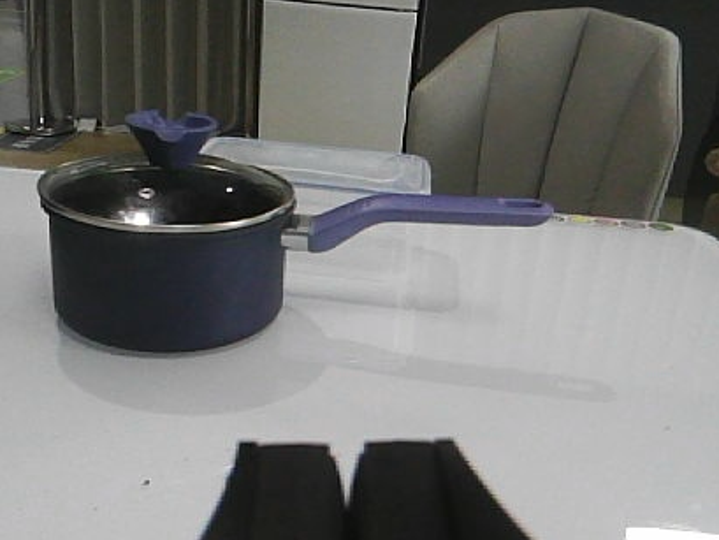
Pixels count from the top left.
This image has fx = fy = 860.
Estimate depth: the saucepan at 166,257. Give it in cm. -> I'd say 53.1 centimeters.
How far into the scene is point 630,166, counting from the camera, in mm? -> The depth is 1477 millimeters.
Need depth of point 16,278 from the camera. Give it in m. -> 0.653 meters.
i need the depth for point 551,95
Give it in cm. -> 160.9 centimeters from the camera.
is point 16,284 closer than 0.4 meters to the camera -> no
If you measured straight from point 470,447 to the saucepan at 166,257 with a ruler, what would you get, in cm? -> Straight line: 21.5 centimeters.
